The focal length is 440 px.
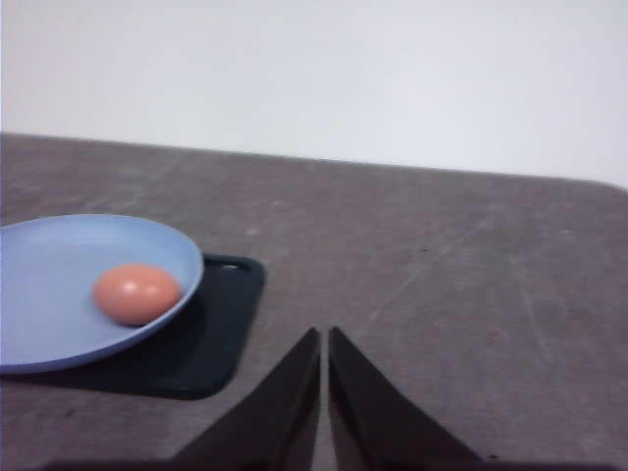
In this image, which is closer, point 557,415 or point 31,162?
point 557,415

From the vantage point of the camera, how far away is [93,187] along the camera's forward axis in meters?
0.554

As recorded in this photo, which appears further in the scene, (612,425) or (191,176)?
(191,176)

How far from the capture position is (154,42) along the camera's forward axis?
656 millimetres

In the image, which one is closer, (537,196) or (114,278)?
(114,278)

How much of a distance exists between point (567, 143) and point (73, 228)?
69.7 centimetres

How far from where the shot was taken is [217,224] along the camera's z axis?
0.494 m

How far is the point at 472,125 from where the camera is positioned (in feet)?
2.284

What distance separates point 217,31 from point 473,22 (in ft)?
1.202

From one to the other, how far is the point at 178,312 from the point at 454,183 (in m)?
0.492

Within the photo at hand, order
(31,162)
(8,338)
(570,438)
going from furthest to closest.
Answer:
(31,162) > (8,338) > (570,438)

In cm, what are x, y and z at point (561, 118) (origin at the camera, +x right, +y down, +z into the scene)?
(36.9, -17.9, 68.8)

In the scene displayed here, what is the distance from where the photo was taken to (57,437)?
24.8 cm

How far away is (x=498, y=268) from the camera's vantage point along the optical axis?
1.503 feet

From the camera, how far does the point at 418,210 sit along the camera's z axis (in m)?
0.574

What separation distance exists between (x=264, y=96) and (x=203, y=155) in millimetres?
132

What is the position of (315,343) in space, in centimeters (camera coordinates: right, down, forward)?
(-0.2, 2.8, 11.1)

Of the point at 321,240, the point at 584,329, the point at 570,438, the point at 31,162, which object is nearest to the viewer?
the point at 570,438

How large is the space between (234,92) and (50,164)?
0.905 feet

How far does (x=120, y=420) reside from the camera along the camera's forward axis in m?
0.261

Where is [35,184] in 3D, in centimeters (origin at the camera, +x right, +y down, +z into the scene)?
(-35.0, -6.1, 54.5)

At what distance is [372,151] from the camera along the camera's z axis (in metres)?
0.720

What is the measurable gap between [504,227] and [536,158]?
0.234 m
